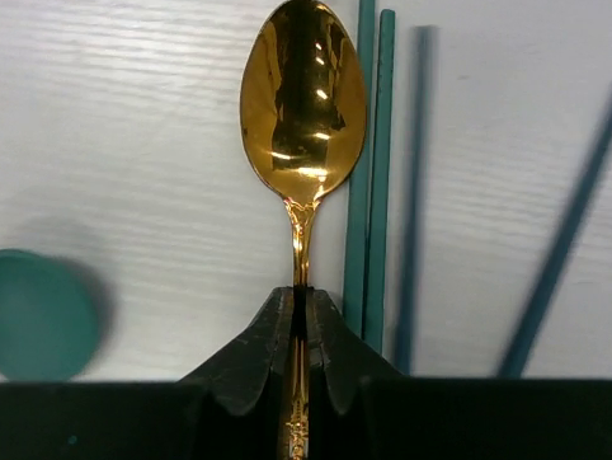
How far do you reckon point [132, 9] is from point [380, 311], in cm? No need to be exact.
11 centimetres
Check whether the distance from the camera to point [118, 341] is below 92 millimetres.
no
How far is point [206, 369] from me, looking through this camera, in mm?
86 millimetres
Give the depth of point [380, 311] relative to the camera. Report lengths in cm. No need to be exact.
15 centimetres
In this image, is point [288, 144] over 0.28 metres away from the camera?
no
